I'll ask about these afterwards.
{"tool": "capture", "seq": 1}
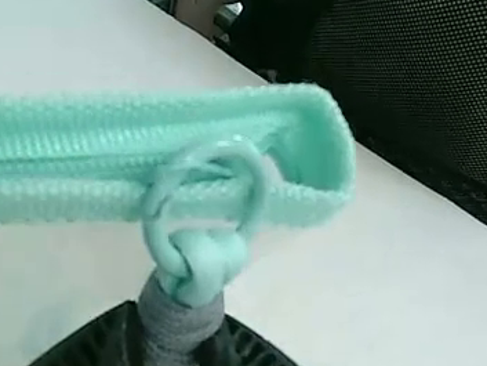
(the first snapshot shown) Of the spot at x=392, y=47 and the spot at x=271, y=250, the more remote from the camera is the spot at x=392, y=47.
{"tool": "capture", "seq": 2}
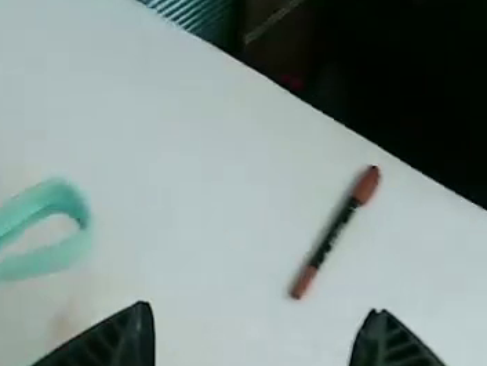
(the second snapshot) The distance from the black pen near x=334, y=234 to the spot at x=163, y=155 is 14 cm.
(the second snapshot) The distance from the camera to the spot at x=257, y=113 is 51 cm.
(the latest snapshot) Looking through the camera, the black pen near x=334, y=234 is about 45 cm away.
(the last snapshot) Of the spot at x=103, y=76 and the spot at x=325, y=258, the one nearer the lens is the spot at x=325, y=258.
